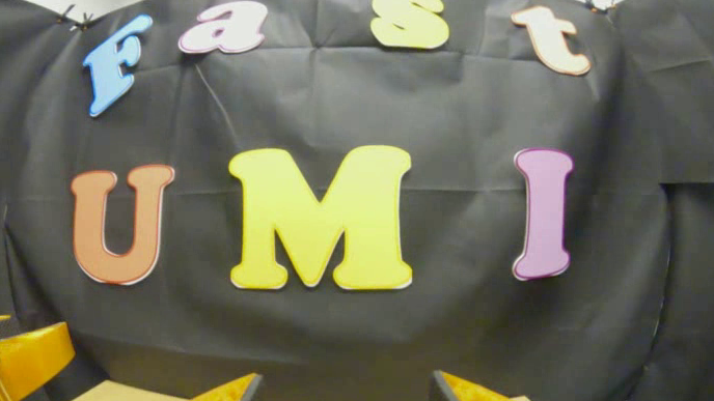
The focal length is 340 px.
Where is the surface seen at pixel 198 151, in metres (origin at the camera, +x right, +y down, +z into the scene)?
(-0.329, -0.126, 0.643)

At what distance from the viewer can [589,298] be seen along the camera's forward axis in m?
0.634

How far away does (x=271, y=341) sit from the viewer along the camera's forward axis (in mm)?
585

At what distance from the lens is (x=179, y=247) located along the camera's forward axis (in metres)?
0.604

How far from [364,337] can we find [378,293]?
0.329 feet

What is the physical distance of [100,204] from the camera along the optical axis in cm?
60.9

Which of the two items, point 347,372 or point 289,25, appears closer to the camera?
point 347,372

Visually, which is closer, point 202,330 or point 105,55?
point 202,330

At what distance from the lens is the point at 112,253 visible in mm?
594

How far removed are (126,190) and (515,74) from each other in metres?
0.990

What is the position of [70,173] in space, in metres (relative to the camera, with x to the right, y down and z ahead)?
(-0.710, -0.111, 0.605)

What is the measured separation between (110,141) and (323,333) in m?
0.704

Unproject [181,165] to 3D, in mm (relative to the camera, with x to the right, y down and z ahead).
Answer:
(-368, -95, 636)

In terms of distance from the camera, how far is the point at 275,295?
0.598 metres

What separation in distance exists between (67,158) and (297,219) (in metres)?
0.647

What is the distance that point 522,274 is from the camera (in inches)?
24.28

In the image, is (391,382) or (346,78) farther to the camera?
(346,78)

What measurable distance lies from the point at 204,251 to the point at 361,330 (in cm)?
35.5

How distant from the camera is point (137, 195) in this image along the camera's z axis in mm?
617

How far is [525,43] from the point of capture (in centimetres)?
78.3

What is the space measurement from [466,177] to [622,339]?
649 millimetres
